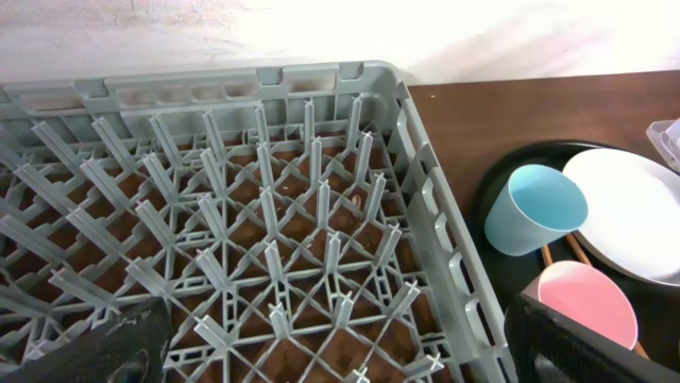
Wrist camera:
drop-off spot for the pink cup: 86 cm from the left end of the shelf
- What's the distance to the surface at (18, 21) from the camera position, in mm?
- 386 millimetres.
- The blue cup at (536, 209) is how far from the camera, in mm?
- 370 millimetres.
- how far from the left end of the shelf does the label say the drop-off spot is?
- 86 cm
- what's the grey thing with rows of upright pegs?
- a dish rack
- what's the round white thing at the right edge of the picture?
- a plate
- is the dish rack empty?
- yes, it's empty
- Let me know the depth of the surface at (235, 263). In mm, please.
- 354 millimetres.
